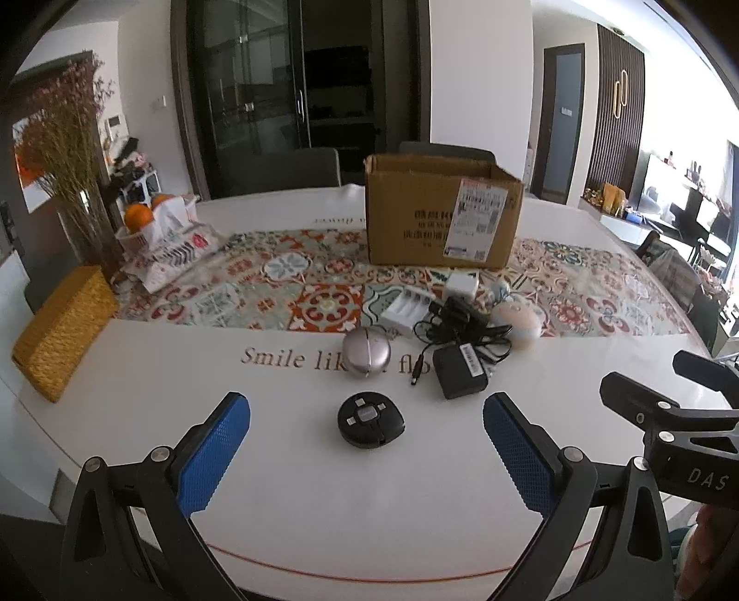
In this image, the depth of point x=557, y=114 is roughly 2.3 metres.
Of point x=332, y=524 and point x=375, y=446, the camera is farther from point x=375, y=446.
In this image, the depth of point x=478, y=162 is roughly 0.4 metres.
